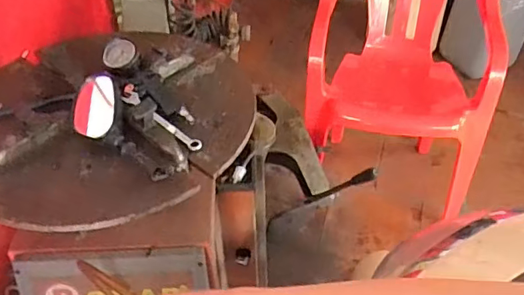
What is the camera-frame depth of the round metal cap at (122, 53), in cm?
95.5
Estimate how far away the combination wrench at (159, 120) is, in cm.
87.5
